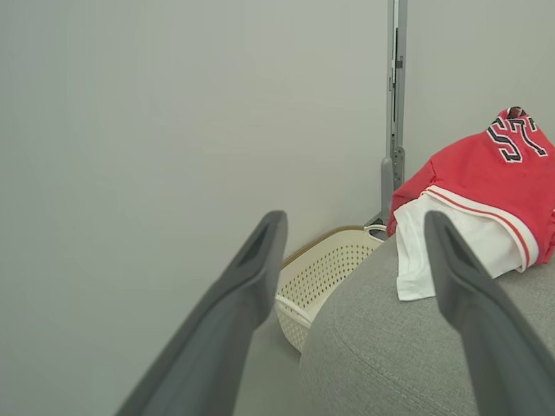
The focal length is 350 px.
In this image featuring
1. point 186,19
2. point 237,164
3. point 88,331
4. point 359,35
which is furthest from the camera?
point 359,35

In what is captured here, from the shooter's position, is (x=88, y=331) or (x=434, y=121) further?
(x=434, y=121)

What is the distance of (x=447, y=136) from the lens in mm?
905

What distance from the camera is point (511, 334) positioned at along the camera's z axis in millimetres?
60

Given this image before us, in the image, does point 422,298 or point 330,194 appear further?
point 330,194

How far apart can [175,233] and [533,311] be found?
495 millimetres

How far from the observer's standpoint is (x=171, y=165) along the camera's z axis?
21.44 inches

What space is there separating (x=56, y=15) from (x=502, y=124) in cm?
51.7

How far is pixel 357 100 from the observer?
0.789 m

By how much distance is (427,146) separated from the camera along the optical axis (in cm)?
96.6

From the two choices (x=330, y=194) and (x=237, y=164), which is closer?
(x=237, y=164)

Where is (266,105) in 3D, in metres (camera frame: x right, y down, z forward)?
(-0.018, -0.182, 0.623)

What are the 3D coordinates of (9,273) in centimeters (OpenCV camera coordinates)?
(-31.4, 7.8, 45.7)

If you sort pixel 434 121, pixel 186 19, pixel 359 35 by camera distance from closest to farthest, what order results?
1. pixel 186 19
2. pixel 359 35
3. pixel 434 121

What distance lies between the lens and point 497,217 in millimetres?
295

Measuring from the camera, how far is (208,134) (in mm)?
569

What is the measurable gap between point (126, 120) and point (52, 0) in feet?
0.482

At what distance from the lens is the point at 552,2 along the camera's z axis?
0.614m

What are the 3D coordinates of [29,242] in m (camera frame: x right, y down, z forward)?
(-0.294, 0.041, 0.461)

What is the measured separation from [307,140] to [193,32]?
11.56 inches

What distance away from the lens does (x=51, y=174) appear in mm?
455

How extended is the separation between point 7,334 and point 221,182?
1.113 ft

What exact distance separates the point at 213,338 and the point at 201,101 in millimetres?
521
